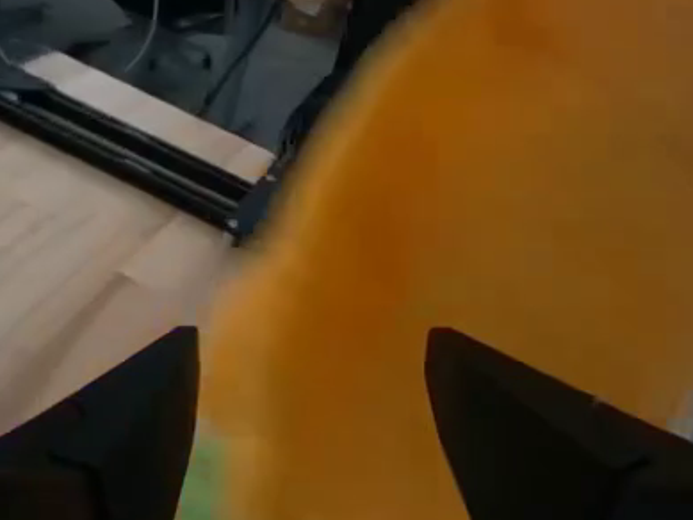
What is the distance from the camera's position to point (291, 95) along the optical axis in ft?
9.250

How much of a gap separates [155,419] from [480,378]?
0.155 ft

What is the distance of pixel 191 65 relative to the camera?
268.1cm

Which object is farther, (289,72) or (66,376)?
(289,72)

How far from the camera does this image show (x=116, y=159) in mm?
573

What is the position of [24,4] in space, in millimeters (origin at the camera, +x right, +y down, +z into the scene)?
(-1489, -1188, 2483)

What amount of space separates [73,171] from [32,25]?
242.5 centimetres

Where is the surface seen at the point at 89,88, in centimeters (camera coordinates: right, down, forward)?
(-31.9, -21.5, 68.1)

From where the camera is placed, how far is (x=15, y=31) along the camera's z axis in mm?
2362

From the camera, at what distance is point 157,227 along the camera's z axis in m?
0.542

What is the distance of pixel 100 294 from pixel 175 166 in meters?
0.204

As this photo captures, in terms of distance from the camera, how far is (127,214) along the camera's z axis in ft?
1.764

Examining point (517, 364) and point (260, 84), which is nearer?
point (517, 364)

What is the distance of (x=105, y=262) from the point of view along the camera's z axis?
0.481 metres

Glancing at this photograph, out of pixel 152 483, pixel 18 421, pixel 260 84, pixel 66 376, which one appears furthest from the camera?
pixel 260 84

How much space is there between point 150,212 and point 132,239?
0.047 meters

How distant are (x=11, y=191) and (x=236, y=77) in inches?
69.02

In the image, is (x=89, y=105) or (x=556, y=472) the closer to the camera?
(x=556, y=472)

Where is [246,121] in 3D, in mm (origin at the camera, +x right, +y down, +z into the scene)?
(-434, -595, 2451)

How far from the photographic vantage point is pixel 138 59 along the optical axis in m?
2.527

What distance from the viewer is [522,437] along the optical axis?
79 millimetres

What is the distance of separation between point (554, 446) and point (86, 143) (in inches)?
23.62

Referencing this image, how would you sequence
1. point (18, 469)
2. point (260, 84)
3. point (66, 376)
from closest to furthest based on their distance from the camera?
point (18, 469)
point (66, 376)
point (260, 84)
